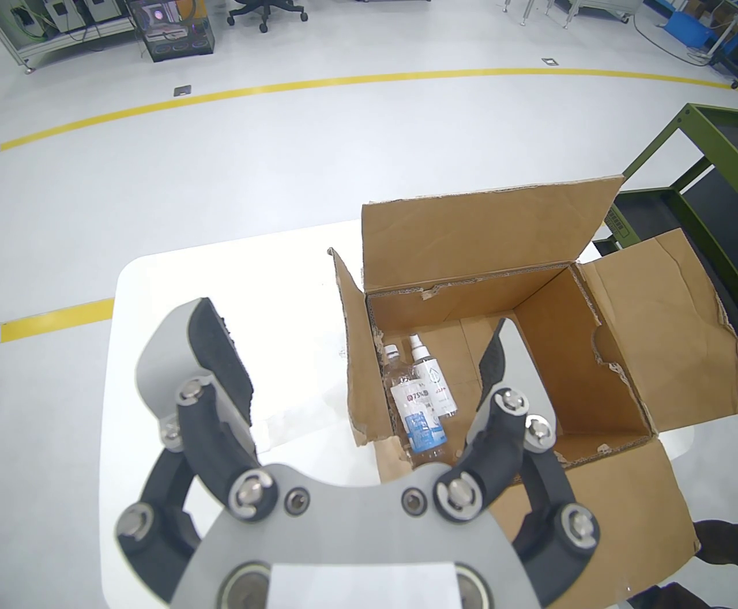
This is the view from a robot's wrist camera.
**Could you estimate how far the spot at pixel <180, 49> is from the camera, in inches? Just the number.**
75.6

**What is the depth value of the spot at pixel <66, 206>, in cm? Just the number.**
134.1

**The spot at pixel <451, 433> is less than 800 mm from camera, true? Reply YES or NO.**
YES

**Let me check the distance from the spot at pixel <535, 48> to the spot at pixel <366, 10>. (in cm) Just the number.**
159.5

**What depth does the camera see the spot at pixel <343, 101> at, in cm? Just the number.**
177.4

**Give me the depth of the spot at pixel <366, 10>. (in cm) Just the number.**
240.3

